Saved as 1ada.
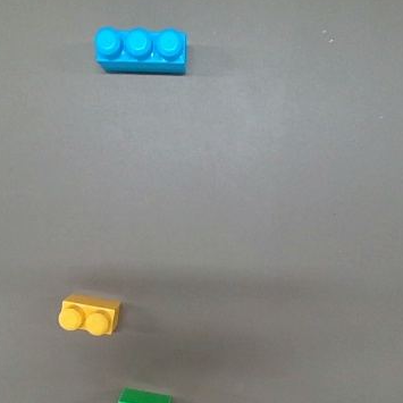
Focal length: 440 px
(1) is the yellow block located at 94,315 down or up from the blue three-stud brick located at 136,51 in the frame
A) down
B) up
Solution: A
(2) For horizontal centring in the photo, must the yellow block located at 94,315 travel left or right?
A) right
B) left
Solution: A
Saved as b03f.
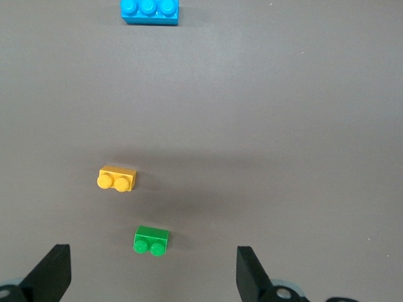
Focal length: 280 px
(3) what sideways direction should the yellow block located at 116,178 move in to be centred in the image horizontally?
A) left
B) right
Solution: B
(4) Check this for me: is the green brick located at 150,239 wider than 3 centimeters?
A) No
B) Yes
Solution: B
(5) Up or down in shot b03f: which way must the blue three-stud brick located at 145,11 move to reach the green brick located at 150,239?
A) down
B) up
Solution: A
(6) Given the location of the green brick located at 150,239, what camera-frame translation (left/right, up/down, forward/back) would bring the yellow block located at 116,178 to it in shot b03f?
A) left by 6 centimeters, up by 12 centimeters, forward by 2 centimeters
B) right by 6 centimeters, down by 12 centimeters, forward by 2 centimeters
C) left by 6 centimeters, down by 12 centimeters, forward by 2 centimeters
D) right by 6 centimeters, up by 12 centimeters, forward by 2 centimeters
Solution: B
